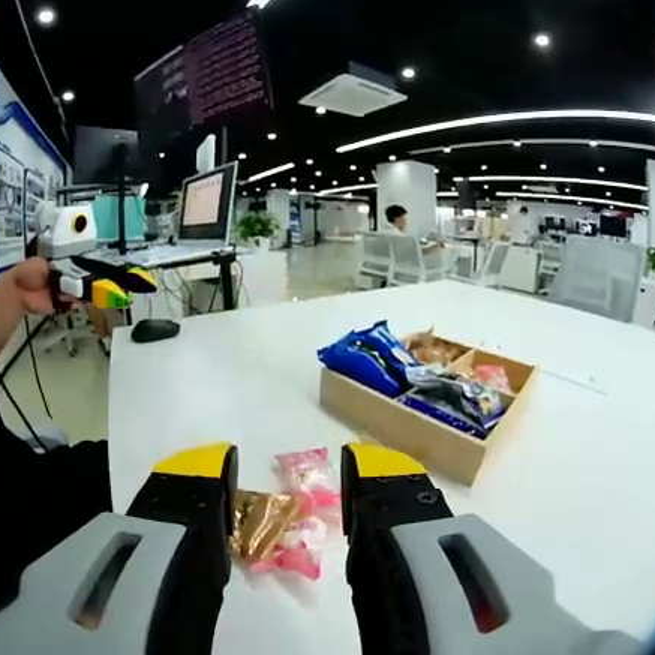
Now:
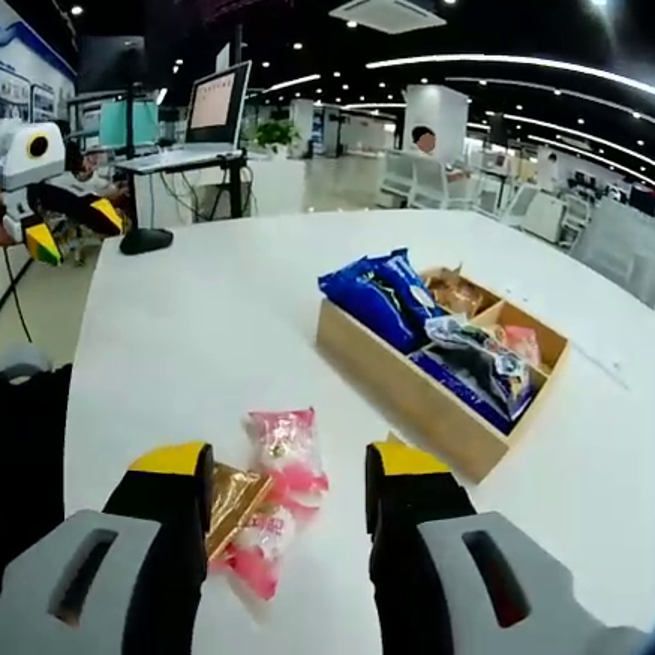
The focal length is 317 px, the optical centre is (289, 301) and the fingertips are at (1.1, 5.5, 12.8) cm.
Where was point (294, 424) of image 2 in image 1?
[313, 458]
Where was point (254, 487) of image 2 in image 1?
[287, 506]
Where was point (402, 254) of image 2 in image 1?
[383, 324]
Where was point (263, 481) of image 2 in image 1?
[293, 501]
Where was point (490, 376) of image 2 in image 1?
[462, 400]
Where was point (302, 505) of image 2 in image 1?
[328, 515]
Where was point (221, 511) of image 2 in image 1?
[262, 527]
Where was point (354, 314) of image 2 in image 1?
[349, 375]
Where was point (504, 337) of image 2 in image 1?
[476, 376]
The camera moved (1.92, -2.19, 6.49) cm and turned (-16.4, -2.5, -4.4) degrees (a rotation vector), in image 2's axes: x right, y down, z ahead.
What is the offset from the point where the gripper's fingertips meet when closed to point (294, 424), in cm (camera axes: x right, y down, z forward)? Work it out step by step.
Same point in image 1: (313, 458)
Lens distortion: too large to triangulate
Depth by eye ≈ 19.5 cm
Right of the camera ≈ 0.3 cm
Down from the camera ≈ 8.0 cm
From the fingertips = (right, down, depth) - fingertips = (0.3, 8.0, 19.5) - (1.1, 5.5, 12.8) = (-0.8, 2.5, 6.7) cm
Between the fingers? no
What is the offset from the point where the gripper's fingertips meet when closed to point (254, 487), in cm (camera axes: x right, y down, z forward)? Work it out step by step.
Same point in image 1: (287, 506)
Lens distortion: too large to triangulate
Depth by eye ≈ 15.4 cm
Right of the camera ≈ -2.0 cm
Down from the camera ≈ 10.4 cm
From the fingertips = (right, down, depth) - fingertips = (-2.0, 10.4, 15.4) - (1.1, 5.5, 12.8) = (-3.1, 4.9, 2.6) cm
Between the fingers? no
